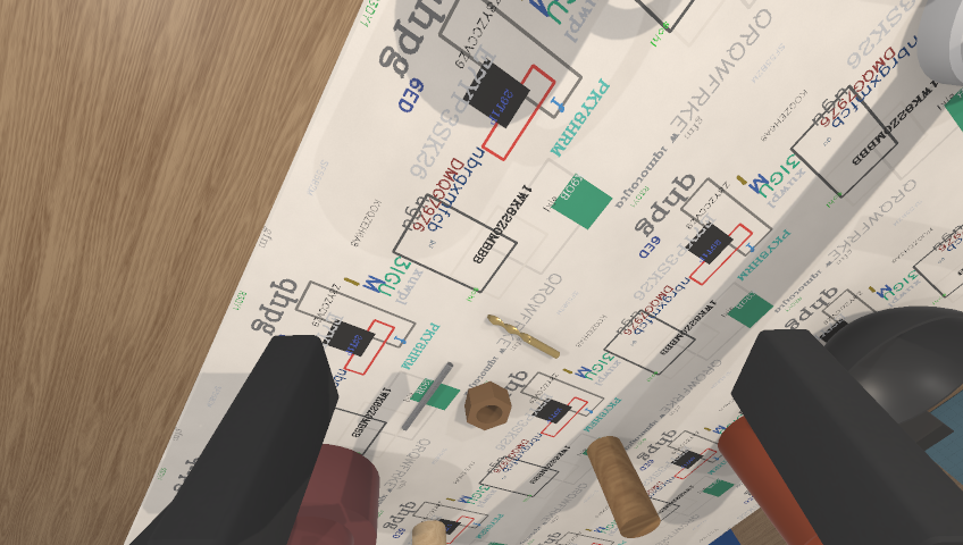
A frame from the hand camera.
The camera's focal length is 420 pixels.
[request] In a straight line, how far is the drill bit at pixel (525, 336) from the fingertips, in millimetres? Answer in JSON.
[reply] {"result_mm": 217}
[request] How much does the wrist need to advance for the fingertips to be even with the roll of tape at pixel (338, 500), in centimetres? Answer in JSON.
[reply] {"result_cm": 9.6}
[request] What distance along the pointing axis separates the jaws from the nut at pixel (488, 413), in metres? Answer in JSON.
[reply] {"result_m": 0.151}
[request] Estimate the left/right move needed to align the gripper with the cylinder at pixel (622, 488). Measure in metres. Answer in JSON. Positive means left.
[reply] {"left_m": -0.105}
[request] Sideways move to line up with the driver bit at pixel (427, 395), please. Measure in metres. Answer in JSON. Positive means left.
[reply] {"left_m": 0.053}
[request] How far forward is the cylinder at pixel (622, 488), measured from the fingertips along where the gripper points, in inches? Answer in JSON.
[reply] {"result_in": 4.9}
